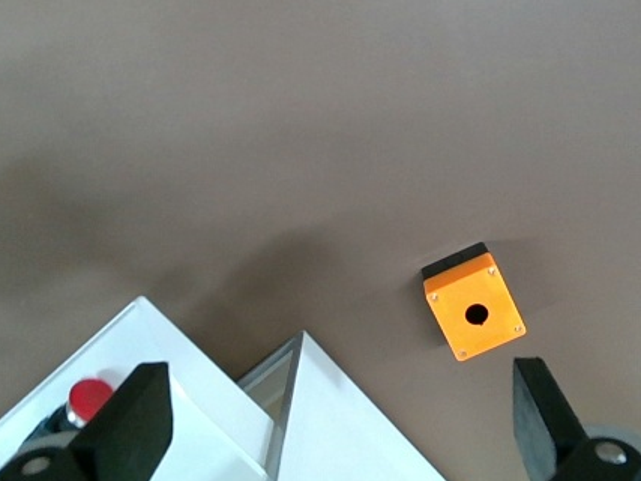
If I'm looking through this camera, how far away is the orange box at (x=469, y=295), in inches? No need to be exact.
Around 21 in.
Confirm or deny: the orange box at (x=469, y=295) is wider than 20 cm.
No.
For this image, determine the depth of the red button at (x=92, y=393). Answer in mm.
Approximately 441 mm.
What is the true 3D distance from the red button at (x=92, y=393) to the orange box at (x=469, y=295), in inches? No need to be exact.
It's about 13 in.
